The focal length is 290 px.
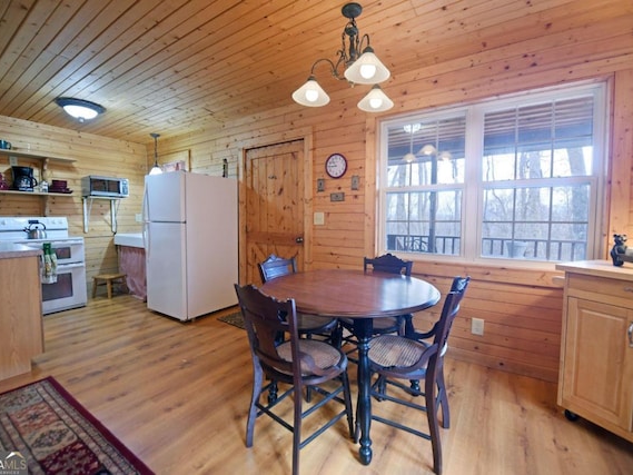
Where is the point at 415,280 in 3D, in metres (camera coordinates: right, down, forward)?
(0.68, 0.30, 2.03)

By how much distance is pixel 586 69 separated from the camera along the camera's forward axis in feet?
6.59

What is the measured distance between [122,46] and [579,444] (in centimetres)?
394

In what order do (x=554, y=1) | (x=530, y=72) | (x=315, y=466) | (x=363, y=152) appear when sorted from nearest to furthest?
(x=315, y=466) → (x=554, y=1) → (x=530, y=72) → (x=363, y=152)

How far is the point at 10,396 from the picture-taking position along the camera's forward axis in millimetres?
1930

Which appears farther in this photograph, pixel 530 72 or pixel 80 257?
pixel 80 257

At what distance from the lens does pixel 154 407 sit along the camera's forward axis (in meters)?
1.84

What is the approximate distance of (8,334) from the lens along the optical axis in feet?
6.99

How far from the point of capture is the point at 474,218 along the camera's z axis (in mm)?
2482

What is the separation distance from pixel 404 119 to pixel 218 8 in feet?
5.66

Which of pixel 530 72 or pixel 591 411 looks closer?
pixel 591 411

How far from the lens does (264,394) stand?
2.03m

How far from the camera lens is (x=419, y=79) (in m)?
2.59

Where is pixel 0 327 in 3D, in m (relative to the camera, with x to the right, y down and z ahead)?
(-2.29, 0.65, 2.09)

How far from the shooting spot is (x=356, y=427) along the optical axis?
158 cm

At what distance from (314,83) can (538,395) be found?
2.53 m

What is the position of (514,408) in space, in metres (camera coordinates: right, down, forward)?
(1.25, 1.08, 1.86)

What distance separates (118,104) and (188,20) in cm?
202

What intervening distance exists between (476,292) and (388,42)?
6.81 feet

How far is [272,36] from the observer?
213 cm

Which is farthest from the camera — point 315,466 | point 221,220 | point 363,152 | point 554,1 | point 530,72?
point 221,220

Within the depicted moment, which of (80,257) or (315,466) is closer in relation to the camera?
(315,466)

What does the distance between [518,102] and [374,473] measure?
8.76 ft
